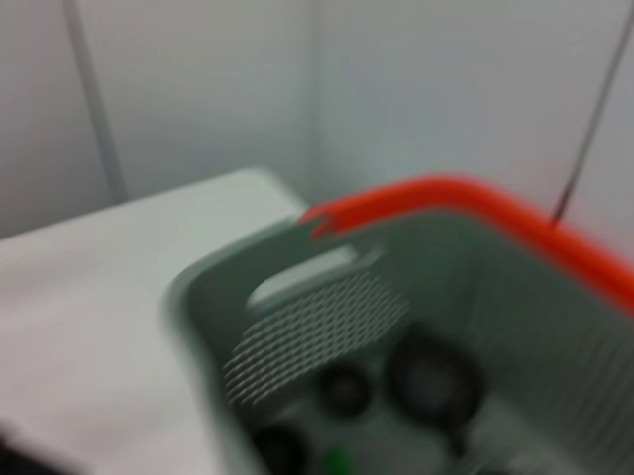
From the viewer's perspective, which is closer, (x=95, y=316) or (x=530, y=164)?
(x=530, y=164)

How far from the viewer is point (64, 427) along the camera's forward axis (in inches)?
18.82

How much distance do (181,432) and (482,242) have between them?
0.278 metres

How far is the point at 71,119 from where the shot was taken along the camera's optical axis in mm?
698

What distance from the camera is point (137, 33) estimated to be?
0.666 meters

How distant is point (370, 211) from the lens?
1.379 ft

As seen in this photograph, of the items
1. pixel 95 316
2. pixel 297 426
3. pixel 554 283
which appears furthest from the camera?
pixel 95 316

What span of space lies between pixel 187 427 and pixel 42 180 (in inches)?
15.84

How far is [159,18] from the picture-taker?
0.664 metres

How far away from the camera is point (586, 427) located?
45.2cm

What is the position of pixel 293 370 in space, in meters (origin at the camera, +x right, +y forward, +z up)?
(-0.023, 0.480, -0.103)

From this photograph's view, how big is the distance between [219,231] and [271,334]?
0.252 meters

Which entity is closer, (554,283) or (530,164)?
(554,283)

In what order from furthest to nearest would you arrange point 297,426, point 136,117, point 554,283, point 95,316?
point 136,117
point 95,316
point 297,426
point 554,283

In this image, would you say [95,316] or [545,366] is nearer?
[545,366]

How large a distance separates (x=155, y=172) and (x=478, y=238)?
0.479m

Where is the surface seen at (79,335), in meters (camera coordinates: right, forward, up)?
(-0.219, 0.546, -0.085)

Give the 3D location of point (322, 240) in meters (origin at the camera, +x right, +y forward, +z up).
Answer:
(0.000, 0.408, 0.000)

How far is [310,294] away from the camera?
43.6 cm

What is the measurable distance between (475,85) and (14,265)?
18.83 inches

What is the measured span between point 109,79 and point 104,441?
411 millimetres

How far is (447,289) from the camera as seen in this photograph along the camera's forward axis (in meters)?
0.509

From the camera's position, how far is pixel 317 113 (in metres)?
0.778
